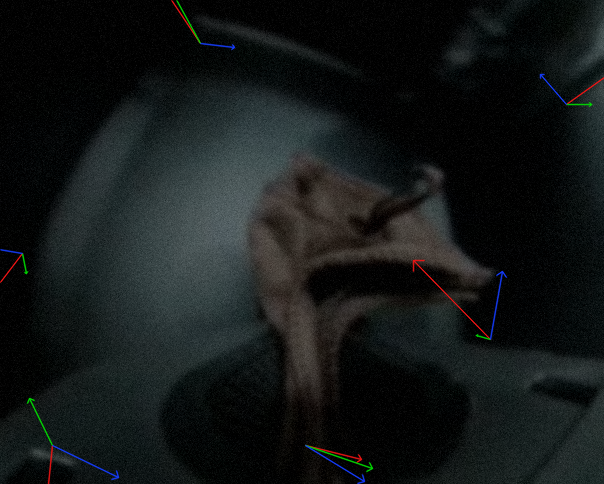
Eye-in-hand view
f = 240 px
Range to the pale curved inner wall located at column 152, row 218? 138 millimeters
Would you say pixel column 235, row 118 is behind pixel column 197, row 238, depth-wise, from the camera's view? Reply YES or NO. YES
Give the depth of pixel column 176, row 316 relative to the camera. 135 millimeters
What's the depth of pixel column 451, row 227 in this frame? 201 millimeters
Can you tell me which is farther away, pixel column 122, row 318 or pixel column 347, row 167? Pixel column 347, row 167
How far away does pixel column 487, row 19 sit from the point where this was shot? 114 millimeters
